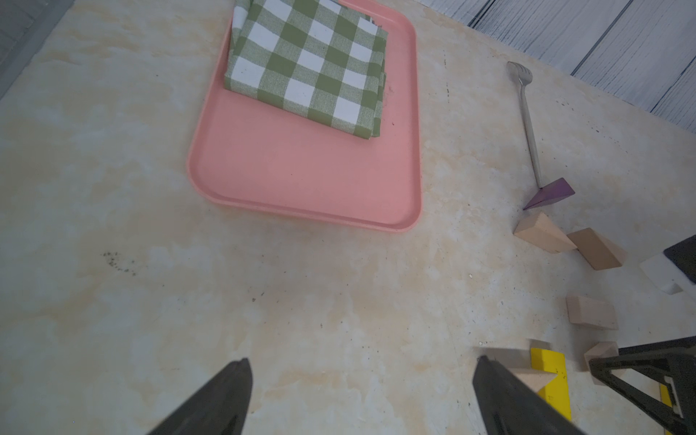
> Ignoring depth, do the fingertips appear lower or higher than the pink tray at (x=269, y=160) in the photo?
In the photo, the fingertips appear lower than the pink tray at (x=269, y=160).
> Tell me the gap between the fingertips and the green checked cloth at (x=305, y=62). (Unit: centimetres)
I estimate 27.0 cm.
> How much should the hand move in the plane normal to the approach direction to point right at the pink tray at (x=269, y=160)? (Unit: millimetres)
The gripper should go 79 mm to the left and 34 mm up.
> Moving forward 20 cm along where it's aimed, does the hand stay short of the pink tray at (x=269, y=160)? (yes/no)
No
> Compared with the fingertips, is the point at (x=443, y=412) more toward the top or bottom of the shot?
The point at (x=443, y=412) is closer to the bottom edge than the fingertips.
